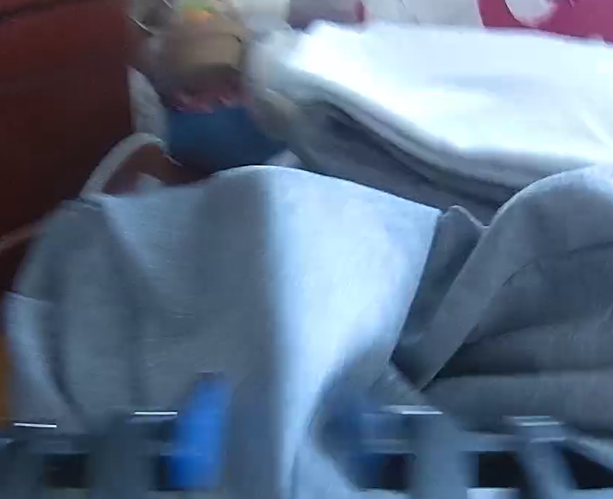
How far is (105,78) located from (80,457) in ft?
1.452

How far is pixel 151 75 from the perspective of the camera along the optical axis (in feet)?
1.902

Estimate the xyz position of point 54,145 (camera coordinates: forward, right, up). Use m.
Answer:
(0.437, -0.214, 0.092)

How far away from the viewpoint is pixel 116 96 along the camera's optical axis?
0.476m

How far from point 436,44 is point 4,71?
325 mm

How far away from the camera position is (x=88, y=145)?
0.469 meters

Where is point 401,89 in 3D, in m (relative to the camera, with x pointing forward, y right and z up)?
(0.350, 0.063, 0.105)

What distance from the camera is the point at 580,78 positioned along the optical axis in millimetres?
336

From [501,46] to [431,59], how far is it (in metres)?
0.059

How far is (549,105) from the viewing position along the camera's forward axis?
1.048ft

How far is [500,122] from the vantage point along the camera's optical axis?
0.320 metres

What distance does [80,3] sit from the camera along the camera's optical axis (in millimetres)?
403

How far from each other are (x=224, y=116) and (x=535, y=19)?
0.404m

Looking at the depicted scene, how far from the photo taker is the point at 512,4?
2.030ft

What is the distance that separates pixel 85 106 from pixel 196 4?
25.0cm

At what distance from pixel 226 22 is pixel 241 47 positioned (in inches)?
1.67

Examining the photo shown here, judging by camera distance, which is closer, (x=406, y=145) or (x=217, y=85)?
(x=406, y=145)

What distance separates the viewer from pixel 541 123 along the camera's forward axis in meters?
0.313

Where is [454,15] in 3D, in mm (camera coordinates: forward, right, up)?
(666, 196, 308)

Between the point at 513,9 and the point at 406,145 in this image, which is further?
the point at 513,9
